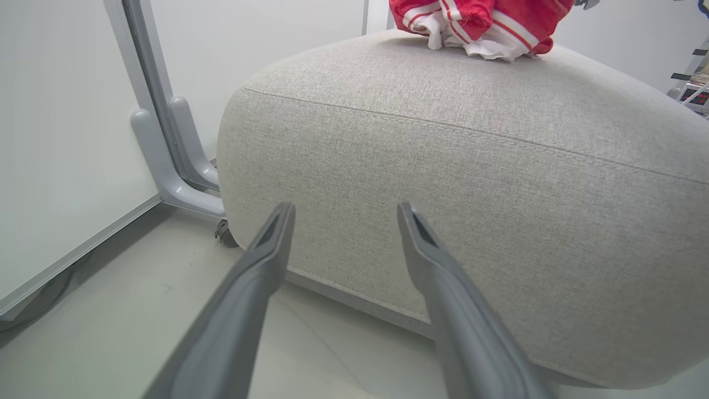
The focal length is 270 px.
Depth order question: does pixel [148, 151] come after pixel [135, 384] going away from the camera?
yep
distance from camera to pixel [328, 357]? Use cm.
38.7 centimeters
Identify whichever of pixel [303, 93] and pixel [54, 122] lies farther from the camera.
pixel [54, 122]
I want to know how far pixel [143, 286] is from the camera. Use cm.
45.5 centimeters
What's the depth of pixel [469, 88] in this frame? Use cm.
24.5 centimeters
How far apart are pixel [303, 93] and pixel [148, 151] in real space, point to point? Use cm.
39.8 centimeters
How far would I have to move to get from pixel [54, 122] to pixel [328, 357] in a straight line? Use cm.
50.5 centimeters
